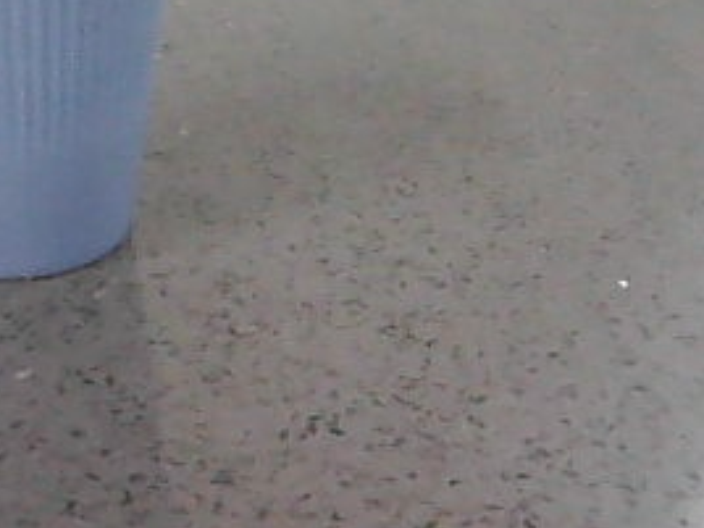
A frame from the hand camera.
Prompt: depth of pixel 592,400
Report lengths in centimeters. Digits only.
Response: 26.1

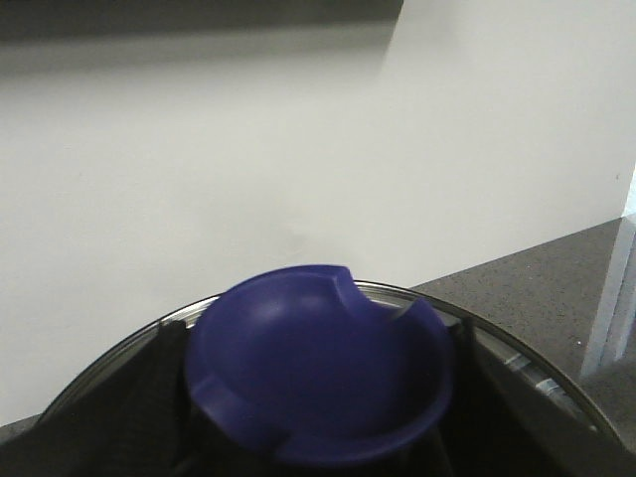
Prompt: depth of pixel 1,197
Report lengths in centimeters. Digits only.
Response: 32.5

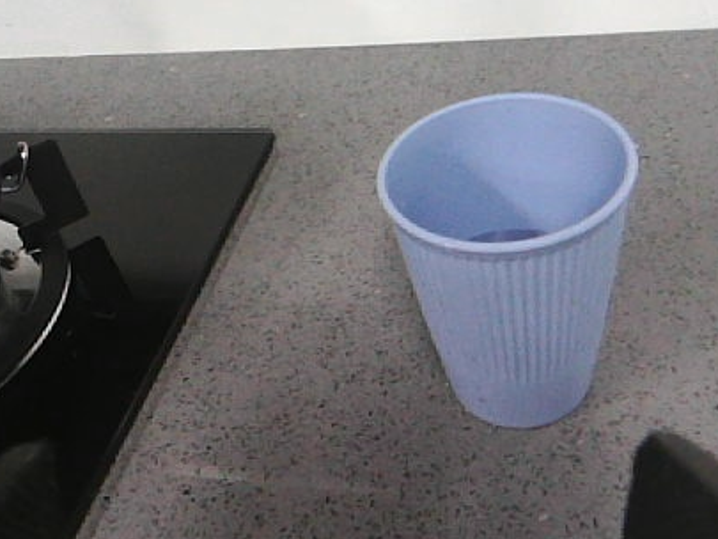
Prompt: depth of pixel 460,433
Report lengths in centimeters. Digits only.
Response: 34.0

